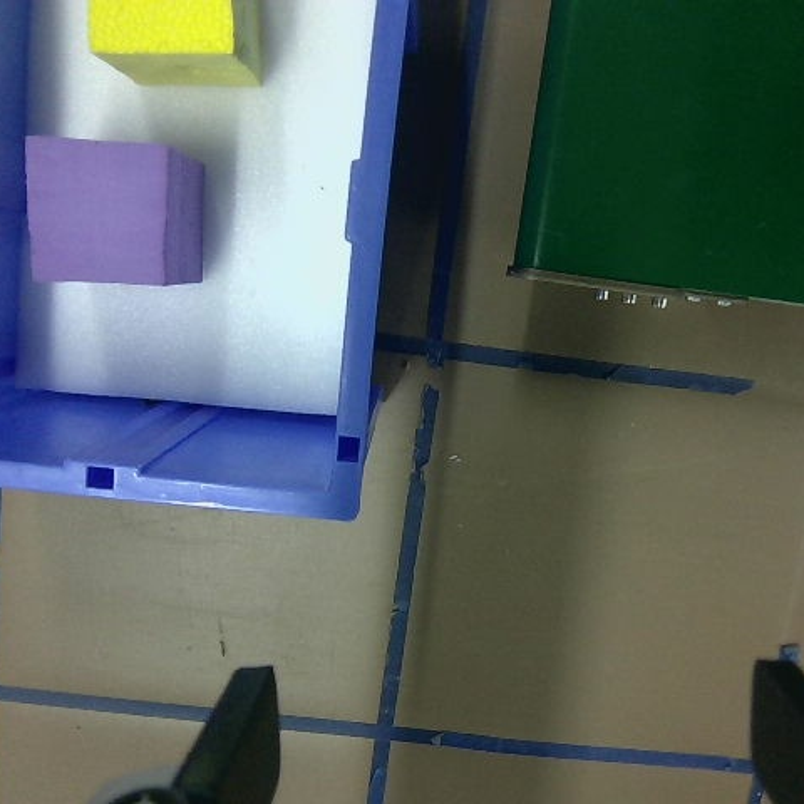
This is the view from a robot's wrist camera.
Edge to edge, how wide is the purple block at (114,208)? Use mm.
roughly 75mm
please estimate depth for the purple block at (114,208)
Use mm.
roughly 328mm
